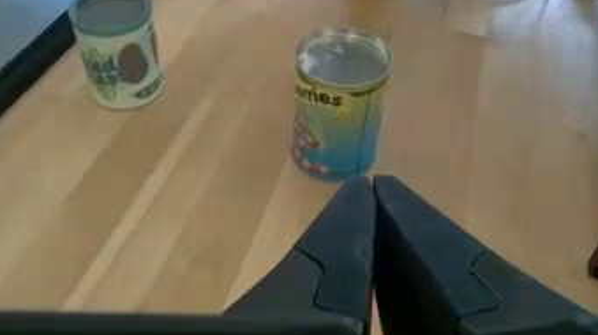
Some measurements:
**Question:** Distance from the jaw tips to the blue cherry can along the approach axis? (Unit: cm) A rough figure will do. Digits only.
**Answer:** 27

